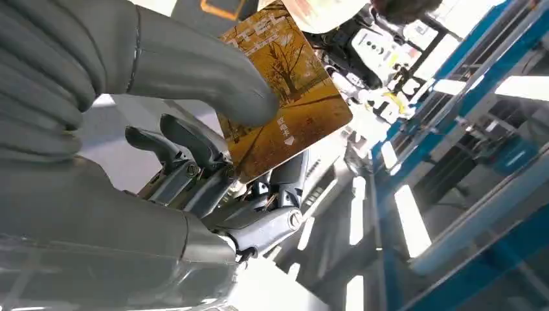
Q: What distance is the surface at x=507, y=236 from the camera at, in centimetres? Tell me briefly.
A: The camera is separated from the surface at x=507, y=236 by 184.4 cm.
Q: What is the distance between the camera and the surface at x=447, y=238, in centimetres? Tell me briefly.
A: Measured from the camera, the surface at x=447, y=238 is 229.5 cm away.
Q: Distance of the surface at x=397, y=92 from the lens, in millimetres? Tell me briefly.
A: The camera is separated from the surface at x=397, y=92 by 2102 mm.
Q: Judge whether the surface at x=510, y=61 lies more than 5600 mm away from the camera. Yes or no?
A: No
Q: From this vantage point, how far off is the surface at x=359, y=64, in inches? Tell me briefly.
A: Looking through the camera, the surface at x=359, y=64 is about 79.1 in away.
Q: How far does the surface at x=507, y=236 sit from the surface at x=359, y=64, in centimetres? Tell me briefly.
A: Going straight from the surface at x=359, y=64 to the surface at x=507, y=236 covers 153.1 cm.
